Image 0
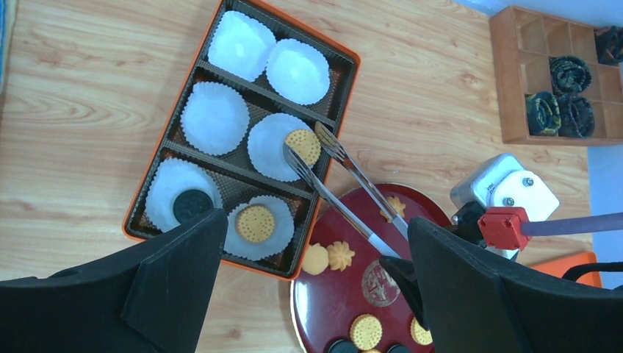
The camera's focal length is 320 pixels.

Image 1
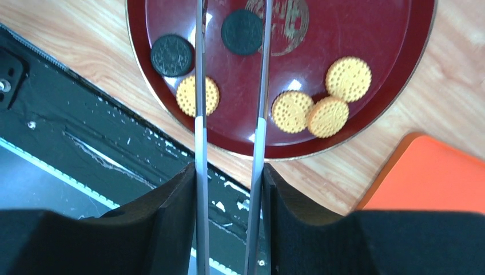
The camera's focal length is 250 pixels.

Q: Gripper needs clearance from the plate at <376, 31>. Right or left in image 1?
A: left
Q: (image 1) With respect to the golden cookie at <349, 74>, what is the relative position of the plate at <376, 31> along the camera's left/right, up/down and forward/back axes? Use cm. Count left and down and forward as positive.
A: [-3.0, -4.7, -0.1]
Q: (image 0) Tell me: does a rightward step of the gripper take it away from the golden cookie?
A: Yes
